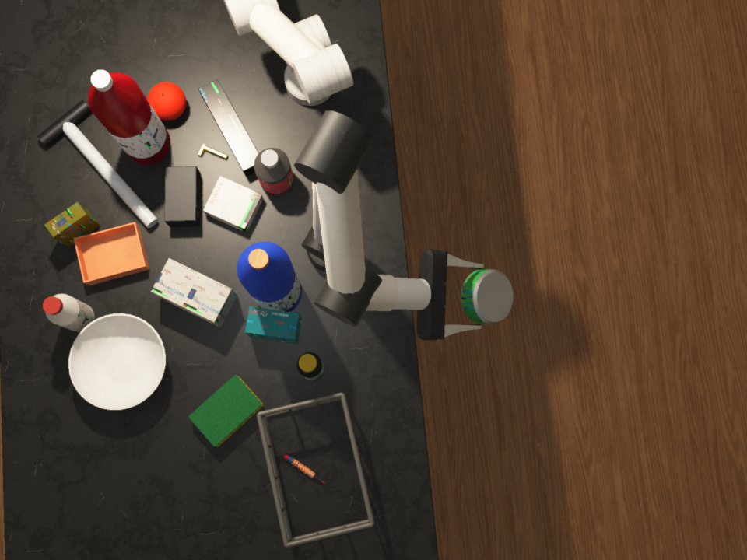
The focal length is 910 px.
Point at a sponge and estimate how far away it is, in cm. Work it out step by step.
Pixel: (226, 411)
Edges: (201, 433), (250, 389)
Span in the image = √((250 − 201)² + (433 − 389)²) = 66 px
Physical span ≈ 11.5 cm
Distance = focal length × physical span ÷ span in the image = 910 × 11.5 ÷ 66 = 158.6 cm
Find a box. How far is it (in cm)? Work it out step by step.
Pixel: (194, 292)
Edges: (160, 275), (229, 310)
Span in the image = √((229 − 160)² + (310 − 275)²) = 77 px
Physical span ≈ 13.8 cm
Distance = focal length × physical span ÷ span in the image = 910 × 13.8 ÷ 77 = 163.1 cm
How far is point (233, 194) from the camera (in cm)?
170.1
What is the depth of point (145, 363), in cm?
167.0
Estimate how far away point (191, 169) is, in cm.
169.2
